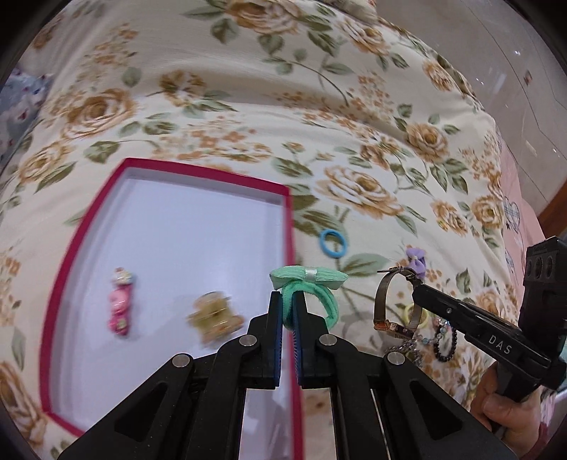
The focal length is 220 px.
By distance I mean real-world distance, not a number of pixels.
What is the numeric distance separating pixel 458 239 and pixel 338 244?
34.7 cm

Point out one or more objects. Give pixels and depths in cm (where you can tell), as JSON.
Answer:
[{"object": "blue hair tie", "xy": [332, 242]}, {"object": "red box", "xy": [287, 226], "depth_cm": 24.3}, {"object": "bedspread", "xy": [248, 106], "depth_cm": 41.6}, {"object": "green hair tie", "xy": [312, 295]}]

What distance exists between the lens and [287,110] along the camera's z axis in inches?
17.53

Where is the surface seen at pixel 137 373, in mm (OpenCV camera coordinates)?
(-122, 109, 126)

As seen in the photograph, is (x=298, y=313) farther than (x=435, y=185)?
No

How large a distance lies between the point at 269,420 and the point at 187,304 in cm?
12.5

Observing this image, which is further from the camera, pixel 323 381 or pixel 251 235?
pixel 251 235

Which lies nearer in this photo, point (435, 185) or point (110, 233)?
point (110, 233)

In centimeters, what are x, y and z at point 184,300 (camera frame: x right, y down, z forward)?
(-9.1, 5.4, 17.9)

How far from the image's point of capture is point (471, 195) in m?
0.54

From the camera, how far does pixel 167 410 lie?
1.63 inches

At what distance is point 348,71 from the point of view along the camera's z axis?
1.366 feet

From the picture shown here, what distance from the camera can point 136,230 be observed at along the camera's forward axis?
19.6cm

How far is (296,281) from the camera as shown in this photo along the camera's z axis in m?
0.12

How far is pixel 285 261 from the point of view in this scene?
0.23 meters

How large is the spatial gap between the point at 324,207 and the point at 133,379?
308 millimetres

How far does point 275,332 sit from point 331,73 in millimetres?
562

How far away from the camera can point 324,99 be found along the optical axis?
45.1cm
